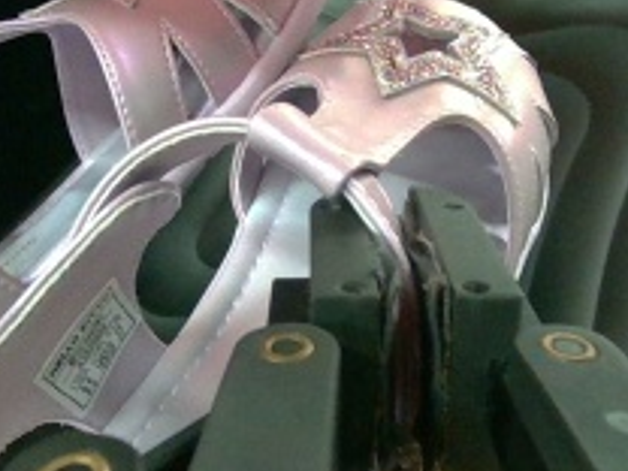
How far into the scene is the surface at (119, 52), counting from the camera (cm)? About 15.5 cm.
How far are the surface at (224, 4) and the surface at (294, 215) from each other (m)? About 0.062 m.
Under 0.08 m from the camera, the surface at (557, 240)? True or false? False.
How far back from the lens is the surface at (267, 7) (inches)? About 6.8 in.
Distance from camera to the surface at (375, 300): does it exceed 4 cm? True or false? True.
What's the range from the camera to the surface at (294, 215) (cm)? About 15.1 cm.
